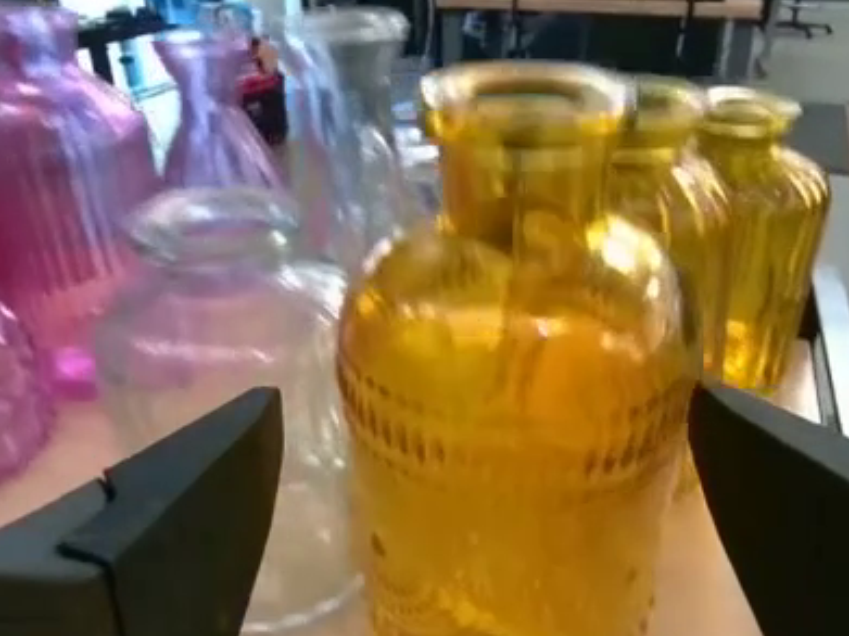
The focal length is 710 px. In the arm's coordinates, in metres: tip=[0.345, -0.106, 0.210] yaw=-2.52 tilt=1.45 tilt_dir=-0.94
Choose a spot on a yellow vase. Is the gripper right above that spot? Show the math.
Yellow vase: pixel (517, 367)
Where the gripper would land: (489, 413)
Gap right in the picture: about 0.003 m
Gap up in the picture: about -0.005 m (measured parallel to the ground, though from here the point appears above the landing spot)
Picture right, in the arm's axes = (cos(yaw), sin(yaw)) = (cos(-2.52), sin(-2.52)) = (-0.813, -0.582)
Picture up, in the arm's axes = (-sin(yaw), cos(yaw)) = (0.582, -0.813)
Move = gap right * picture right + gap up * picture up = 0.003 * (-0.813, -0.582) + (-0.005) * (0.582, -0.813) = (-0.005, 0.002) m
Target = tip + move = (0.345, -0.106) + (-0.005, 0.002) = (0.340, -0.104) m
Distance to move = sqrt((-0.005)^2 + 0.002^2) = 0.005 m
Lined up (within 0.02 m)? 0.005 < 0.02, so yes
